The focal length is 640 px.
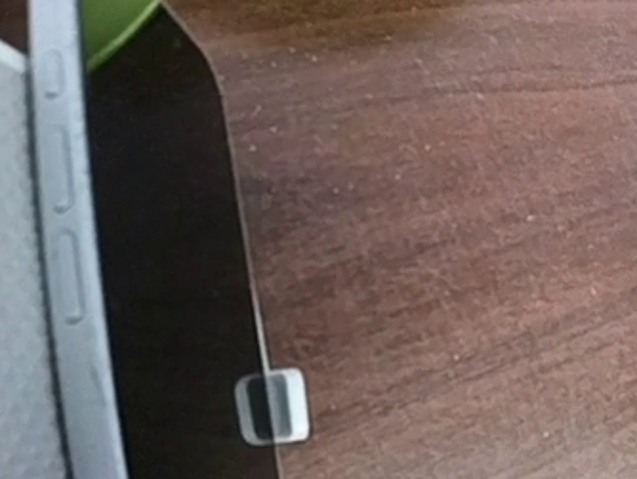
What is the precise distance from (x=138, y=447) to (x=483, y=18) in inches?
6.77

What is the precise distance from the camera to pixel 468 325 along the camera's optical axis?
0.557 feet

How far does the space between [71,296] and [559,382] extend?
14.4cm

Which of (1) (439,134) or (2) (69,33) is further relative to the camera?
(1) (439,134)

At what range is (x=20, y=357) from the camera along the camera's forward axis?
0.219ft

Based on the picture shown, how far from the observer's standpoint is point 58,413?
0.232ft

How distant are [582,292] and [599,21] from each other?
98 mm

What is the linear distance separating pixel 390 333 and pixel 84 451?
0.106m

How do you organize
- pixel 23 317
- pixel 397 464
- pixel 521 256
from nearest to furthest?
pixel 23 317, pixel 397 464, pixel 521 256

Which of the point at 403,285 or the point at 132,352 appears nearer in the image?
the point at 132,352

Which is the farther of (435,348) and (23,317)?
(435,348)

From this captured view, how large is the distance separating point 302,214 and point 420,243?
3.3 centimetres

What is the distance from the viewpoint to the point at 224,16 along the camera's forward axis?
17.7 centimetres

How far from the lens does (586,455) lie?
16.9 cm

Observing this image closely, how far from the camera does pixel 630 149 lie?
7.68 inches

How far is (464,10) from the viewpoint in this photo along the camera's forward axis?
0.635ft

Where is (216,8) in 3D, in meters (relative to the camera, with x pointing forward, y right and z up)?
(0.177, -0.028, 0.067)

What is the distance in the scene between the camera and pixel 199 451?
0.093 metres

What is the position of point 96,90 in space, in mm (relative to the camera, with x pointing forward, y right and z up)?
(84, -30, 21)

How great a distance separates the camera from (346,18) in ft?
0.604

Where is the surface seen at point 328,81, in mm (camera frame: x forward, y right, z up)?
(178, 4, 45)

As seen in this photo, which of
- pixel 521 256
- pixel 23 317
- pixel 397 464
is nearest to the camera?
pixel 23 317
